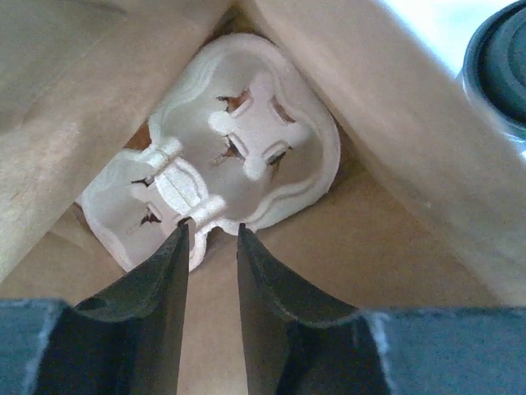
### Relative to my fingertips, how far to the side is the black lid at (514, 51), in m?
0.174 m to the right.

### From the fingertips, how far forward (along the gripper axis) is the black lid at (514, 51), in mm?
Around 112 mm.

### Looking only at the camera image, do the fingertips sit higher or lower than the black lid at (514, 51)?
Lower.

